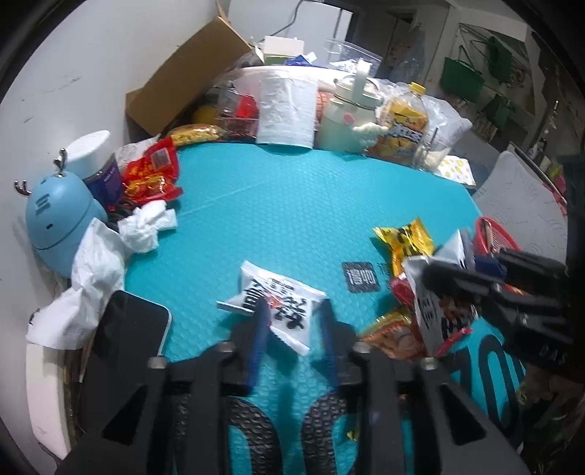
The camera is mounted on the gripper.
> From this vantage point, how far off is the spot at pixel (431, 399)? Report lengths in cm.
5 cm
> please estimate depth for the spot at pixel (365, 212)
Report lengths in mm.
292 mm
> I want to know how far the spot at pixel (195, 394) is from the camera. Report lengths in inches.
2 in
